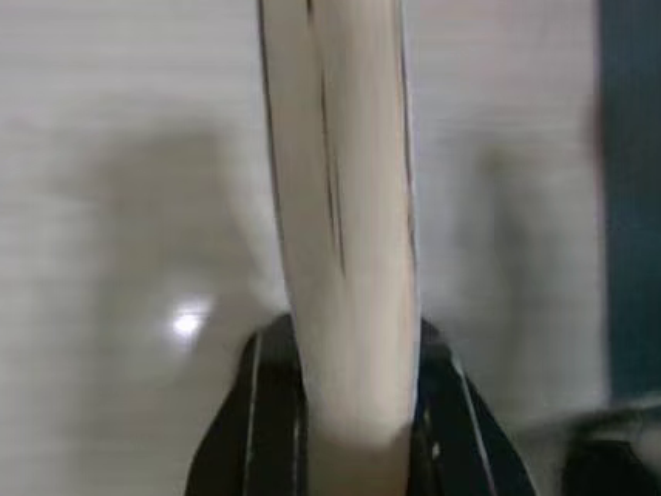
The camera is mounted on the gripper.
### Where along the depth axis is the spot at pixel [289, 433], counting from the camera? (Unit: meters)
0.068

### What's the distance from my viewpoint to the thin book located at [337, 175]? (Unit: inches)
2.6

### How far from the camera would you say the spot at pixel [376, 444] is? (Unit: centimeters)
7.1

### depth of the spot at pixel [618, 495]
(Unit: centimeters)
34.4

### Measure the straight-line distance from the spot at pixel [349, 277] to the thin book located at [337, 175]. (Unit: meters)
0.011

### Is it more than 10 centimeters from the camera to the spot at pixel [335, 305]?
no

